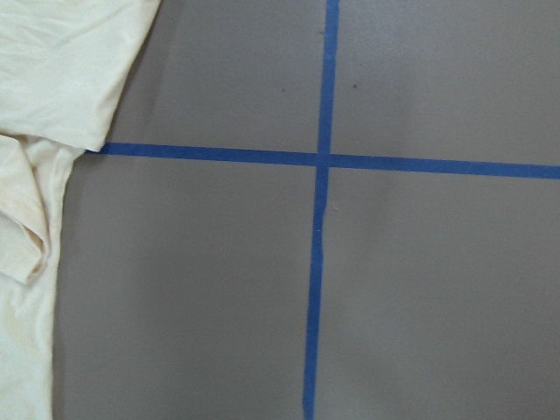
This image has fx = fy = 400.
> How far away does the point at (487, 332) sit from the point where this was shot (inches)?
~12.2 inches.
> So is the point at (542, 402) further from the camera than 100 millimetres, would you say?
Yes.
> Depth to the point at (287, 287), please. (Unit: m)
~0.318 metres.
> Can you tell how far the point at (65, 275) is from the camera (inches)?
~12.9 inches.
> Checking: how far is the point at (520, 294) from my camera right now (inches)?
~12.1 inches.
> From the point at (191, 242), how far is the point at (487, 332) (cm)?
~24.0 centimetres.
